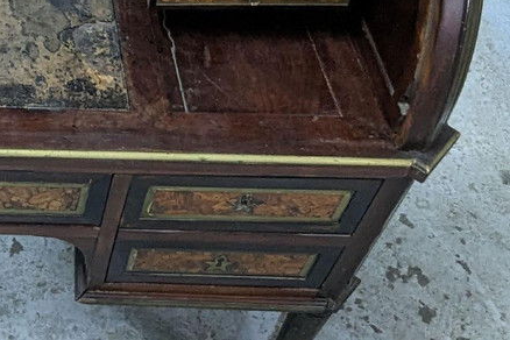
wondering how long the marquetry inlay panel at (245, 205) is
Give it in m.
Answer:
0.25 m
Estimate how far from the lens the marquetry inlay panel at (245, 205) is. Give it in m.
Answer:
1.73 m
